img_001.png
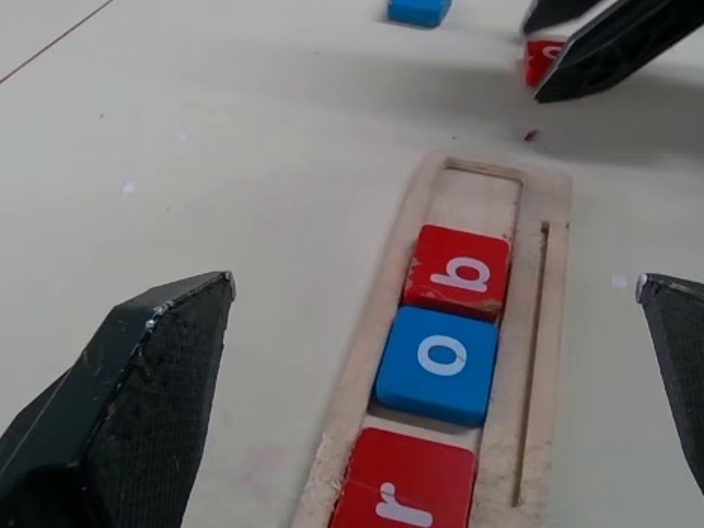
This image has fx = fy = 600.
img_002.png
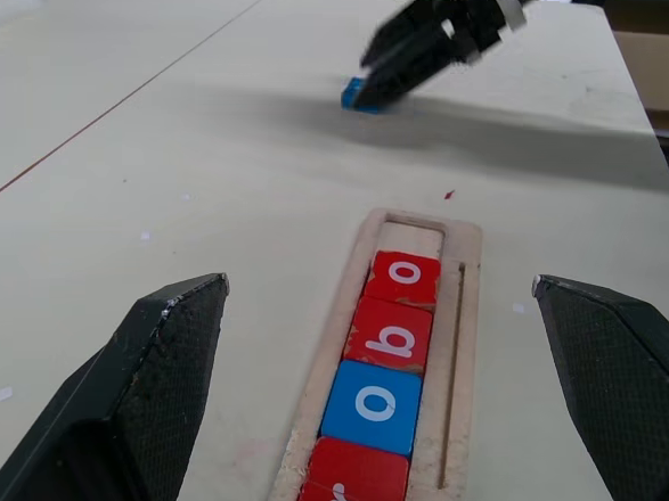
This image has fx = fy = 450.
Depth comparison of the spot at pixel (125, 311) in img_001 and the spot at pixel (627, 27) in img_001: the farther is the spot at pixel (627, 27) in img_001.
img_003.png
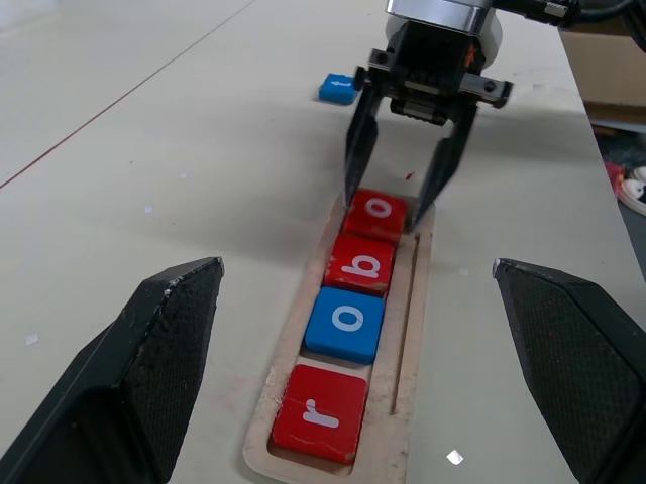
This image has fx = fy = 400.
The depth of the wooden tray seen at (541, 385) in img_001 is 7 inches.
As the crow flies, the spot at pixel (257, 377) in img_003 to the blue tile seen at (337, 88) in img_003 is 10 inches.
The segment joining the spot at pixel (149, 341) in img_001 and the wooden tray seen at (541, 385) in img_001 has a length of 5 inches.
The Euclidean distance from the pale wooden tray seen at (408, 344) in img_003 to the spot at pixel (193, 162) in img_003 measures 7 inches.
